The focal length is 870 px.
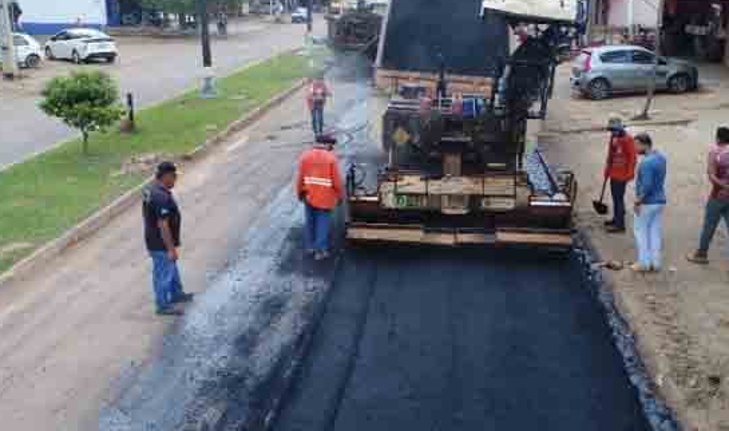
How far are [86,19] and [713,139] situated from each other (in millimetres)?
46886

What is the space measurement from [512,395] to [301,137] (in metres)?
13.3

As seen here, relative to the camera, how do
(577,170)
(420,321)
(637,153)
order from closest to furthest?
1. (420,321)
2. (637,153)
3. (577,170)

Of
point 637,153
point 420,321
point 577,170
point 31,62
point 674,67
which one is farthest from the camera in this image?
point 31,62

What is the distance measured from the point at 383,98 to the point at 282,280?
4.11 metres

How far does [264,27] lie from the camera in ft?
224

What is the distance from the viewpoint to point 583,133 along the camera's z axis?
20.4 meters

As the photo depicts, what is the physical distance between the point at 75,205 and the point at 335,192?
465cm

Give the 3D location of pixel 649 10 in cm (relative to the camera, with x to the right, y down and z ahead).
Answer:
(1373, -990, 4113)

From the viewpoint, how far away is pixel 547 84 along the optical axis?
445 inches

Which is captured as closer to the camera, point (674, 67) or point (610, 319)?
point (610, 319)

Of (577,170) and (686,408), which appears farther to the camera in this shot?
(577,170)

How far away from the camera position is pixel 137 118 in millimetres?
21688

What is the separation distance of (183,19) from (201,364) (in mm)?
55923

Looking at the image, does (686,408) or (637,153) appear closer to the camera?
(686,408)

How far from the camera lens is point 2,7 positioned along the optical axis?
3093 cm

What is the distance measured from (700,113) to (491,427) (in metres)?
18.6

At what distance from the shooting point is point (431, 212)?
11125 millimetres

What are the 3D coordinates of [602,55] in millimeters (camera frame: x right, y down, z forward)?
(7251, -4871, 26117)

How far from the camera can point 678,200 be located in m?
13.6

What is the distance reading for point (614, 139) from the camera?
11409mm

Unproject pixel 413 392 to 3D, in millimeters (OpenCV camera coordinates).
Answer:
(405, 1437, 7113)

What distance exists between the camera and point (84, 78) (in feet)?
54.1
